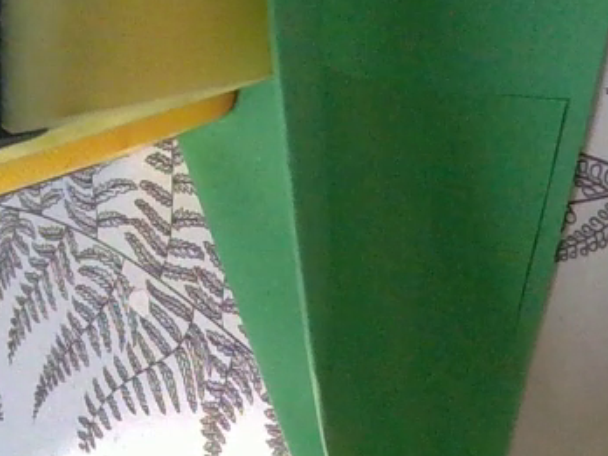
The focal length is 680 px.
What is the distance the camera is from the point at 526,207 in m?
0.09

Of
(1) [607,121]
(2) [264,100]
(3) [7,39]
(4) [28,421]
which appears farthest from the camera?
(4) [28,421]

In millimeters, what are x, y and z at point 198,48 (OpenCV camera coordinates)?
(-11, -19, 74)

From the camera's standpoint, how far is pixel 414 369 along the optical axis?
95 mm

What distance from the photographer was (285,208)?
11.5 centimetres

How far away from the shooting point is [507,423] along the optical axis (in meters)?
0.09

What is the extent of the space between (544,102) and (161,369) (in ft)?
0.31

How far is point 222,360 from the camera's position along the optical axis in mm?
131

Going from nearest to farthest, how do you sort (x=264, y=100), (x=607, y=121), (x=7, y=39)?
(x=7, y=39)
(x=607, y=121)
(x=264, y=100)

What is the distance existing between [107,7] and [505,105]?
0.05 metres

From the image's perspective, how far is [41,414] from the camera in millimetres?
173

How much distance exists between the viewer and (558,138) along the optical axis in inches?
3.49

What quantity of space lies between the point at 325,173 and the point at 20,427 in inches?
5.09

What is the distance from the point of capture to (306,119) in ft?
0.31

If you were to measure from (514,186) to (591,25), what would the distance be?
0.072 feet

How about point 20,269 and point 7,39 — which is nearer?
point 7,39

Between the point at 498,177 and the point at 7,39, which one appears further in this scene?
the point at 498,177

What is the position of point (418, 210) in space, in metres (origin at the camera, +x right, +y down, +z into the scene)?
(0.016, -0.002, 0.096)

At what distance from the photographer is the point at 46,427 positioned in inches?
6.78

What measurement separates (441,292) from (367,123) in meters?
0.03

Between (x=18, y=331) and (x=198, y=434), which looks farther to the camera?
(x=18, y=331)

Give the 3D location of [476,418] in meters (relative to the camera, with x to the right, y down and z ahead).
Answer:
(0.024, 0.027, 0.092)
